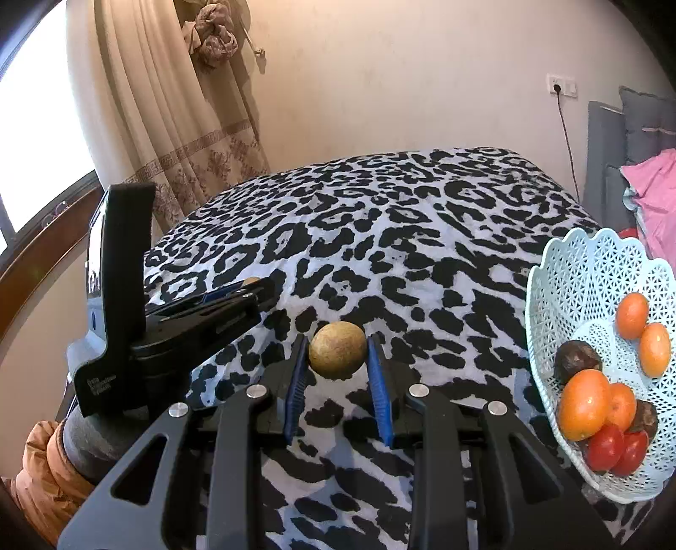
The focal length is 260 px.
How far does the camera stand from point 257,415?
69 mm

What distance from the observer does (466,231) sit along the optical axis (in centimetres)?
25.8

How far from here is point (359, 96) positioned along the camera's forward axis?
0.951m

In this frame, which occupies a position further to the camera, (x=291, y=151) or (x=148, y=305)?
(x=291, y=151)

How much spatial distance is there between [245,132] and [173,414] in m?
1.385

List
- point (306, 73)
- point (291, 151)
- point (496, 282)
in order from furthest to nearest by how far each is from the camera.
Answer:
point (291, 151), point (306, 73), point (496, 282)

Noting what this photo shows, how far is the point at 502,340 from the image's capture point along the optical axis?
161 mm

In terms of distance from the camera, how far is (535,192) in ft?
0.917

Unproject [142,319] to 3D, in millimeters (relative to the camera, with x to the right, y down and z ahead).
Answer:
(-94, 20, 101)

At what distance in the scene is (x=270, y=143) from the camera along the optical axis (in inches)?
47.90

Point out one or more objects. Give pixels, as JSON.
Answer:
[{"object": "basket", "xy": [592, 296]}]

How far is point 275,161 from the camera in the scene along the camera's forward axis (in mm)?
1285

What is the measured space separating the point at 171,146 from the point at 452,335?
3.064ft

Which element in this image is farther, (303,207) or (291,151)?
(291,151)

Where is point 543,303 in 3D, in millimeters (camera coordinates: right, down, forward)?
(146, 18, 138)

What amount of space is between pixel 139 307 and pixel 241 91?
1.403 metres

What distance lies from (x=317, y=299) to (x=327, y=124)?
1.123 metres

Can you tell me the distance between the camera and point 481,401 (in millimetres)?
135
